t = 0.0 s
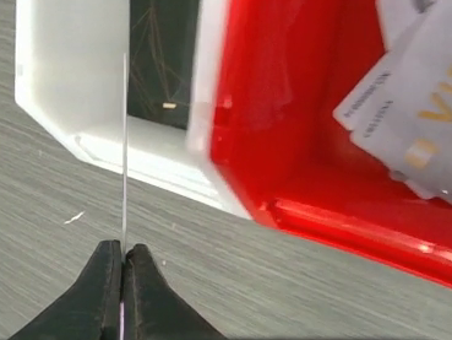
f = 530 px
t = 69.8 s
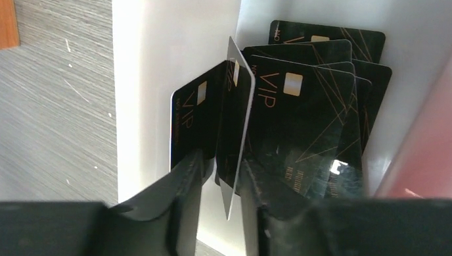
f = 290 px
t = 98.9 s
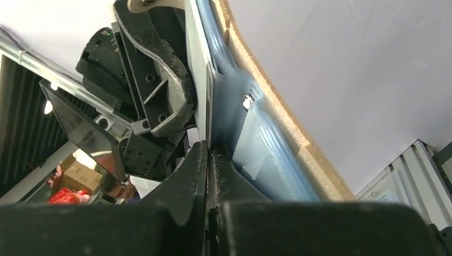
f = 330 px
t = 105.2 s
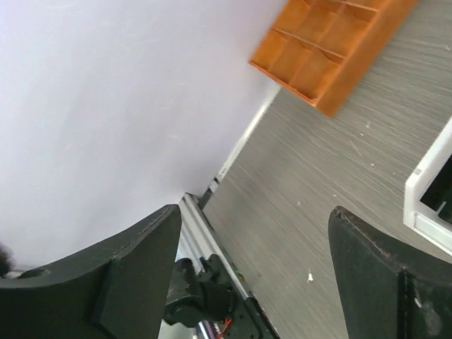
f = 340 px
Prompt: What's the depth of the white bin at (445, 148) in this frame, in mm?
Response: 323 mm

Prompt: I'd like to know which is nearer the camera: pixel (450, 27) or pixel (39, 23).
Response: pixel (450, 27)

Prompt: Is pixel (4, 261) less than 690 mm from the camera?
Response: yes

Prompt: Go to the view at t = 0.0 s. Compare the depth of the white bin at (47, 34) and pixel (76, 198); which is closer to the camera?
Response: the white bin at (47, 34)

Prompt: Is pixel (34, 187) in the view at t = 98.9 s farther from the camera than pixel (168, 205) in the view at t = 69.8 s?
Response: yes

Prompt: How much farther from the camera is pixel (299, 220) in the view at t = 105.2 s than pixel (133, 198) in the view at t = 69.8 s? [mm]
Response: 447 mm

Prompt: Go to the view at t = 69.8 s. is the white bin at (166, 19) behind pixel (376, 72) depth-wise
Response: no

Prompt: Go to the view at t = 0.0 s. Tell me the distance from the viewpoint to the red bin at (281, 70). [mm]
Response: 212 mm

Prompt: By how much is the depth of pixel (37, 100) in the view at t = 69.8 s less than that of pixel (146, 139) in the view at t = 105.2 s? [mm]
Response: 443 mm

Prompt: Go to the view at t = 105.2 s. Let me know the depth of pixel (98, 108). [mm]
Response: 664 mm

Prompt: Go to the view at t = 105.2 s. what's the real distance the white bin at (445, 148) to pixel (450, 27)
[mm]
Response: 226 mm

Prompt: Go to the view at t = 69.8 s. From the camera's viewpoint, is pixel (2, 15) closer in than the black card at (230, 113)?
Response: no

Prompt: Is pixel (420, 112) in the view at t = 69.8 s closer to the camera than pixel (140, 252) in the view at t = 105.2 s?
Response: no

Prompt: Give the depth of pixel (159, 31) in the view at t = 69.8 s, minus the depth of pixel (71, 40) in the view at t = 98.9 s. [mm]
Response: -587 mm

